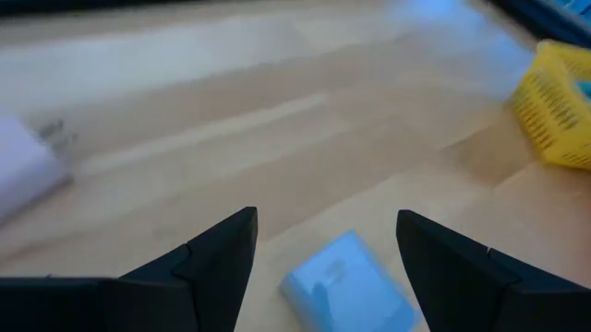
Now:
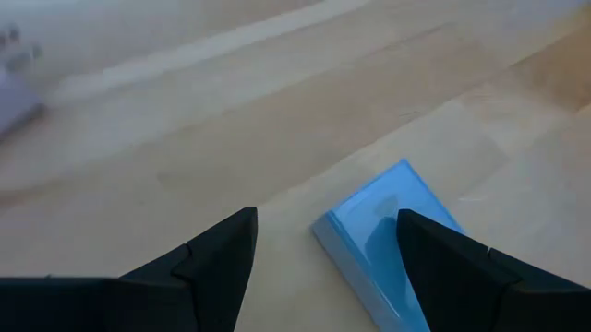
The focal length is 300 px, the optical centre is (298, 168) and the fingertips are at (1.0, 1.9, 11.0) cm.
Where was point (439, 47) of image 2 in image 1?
[382, 134]
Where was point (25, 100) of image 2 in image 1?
[59, 171]
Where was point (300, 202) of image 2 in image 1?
[266, 261]
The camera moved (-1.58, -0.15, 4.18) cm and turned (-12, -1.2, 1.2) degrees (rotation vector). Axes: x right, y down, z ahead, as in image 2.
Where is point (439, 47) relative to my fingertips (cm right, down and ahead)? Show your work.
Match in image 1: (382, 134)
Lens distortion: small
Without the rotation = (382, 134) rotated by (12, 1.2, -1.2) degrees = (392, 65)
Parallax in x = 392 - 439 = -47 px
Pixels from centre = 392 - 298 = 94 px
Depth = (focal length * move right - pixels from centre * move ahead) / parallax = (300 * (-1.58) - 94 * 4.18) / (-47) = (-474 - 392.92) / (-47) = -866.92 / (-47) = 18.4 cm
Right of the camera = (x - centre x) * depth / focal length = (439 - 298) * 18.4 / 300 = 8.6 cm
Down from the camera = (y - centre y) * depth / focal length = (47 - 168) * 18.4 / 300 = -7.4 cm
From the fingertips = (right, down, depth) - fingertips = (8.6, -7.4, 18.4) - (1.0, 1.9, 11.0) = (7.6, -9.3, 7.4) cm
Would closing now pinch that exact spot? no
